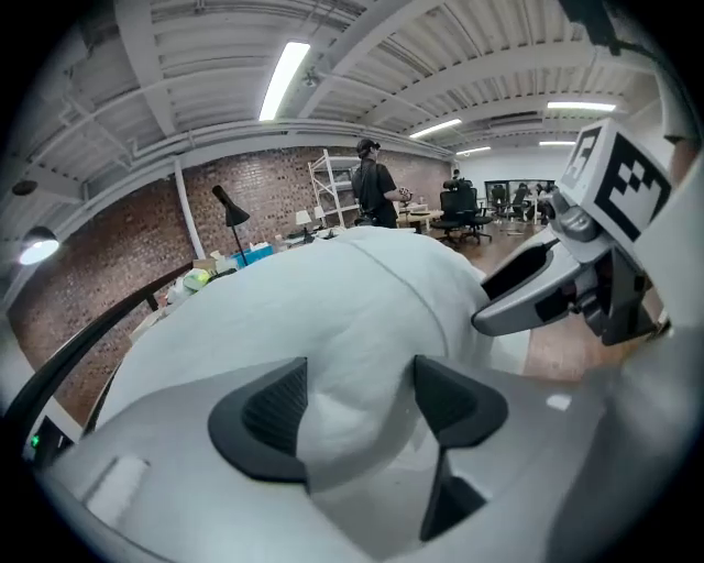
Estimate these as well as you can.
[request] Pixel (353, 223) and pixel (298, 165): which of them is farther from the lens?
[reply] pixel (353, 223)
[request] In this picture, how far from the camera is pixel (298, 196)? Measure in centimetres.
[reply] 272
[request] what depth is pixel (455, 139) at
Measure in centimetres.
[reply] 403
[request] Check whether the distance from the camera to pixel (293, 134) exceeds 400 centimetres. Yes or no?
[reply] No
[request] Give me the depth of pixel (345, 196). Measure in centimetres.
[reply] 329
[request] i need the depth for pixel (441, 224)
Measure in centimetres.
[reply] 278
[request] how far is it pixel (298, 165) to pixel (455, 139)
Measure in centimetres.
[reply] 520
